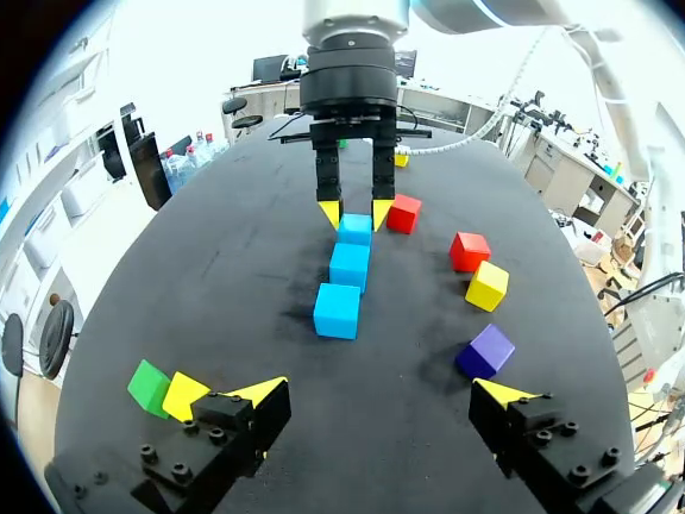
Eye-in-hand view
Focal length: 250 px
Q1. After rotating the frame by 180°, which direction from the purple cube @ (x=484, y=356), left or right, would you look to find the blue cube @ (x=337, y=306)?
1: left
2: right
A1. 2

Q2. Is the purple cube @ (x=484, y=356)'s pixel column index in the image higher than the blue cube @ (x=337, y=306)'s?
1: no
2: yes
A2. 2

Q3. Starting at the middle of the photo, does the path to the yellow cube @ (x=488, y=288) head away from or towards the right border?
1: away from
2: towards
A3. 2

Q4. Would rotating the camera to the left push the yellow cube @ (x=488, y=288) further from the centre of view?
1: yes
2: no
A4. 1

